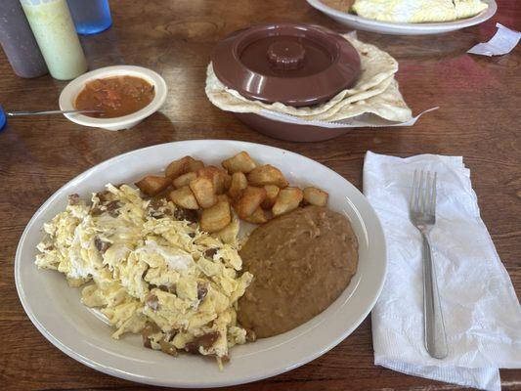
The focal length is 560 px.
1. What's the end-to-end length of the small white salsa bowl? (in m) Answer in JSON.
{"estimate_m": 0.123}
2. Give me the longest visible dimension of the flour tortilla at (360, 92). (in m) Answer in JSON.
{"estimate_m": 0.205}
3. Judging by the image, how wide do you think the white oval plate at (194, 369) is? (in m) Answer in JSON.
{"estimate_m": 0.202}
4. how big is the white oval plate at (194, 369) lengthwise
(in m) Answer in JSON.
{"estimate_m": 0.301}
